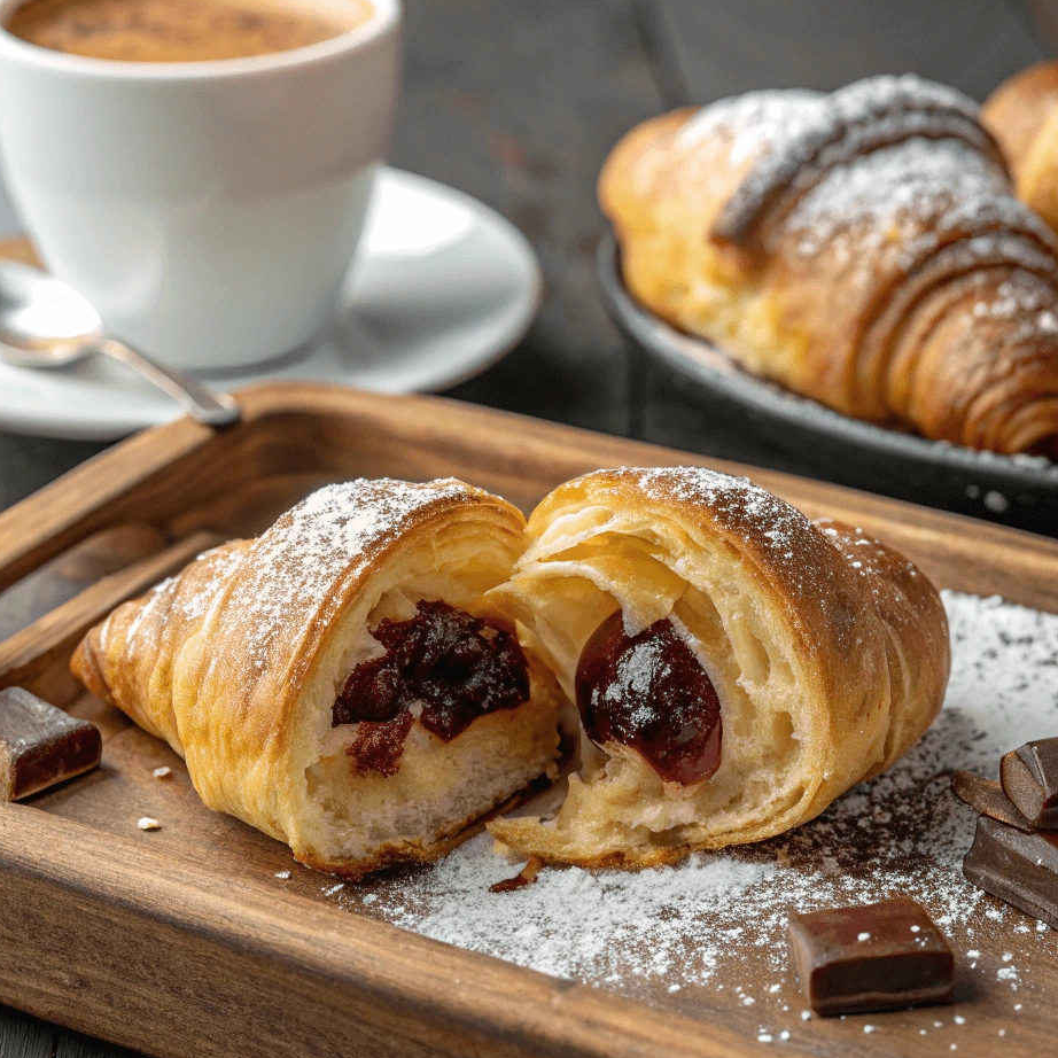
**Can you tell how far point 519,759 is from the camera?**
I'd estimate 409 millimetres.

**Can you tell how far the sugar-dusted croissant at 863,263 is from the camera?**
I'd estimate 523 millimetres.

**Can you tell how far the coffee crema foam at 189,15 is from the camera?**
I'd estimate 571 millimetres.

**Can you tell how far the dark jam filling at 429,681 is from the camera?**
I'd estimate 402 millimetres.

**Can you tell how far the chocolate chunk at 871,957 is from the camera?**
I'd estimate 365 millimetres.

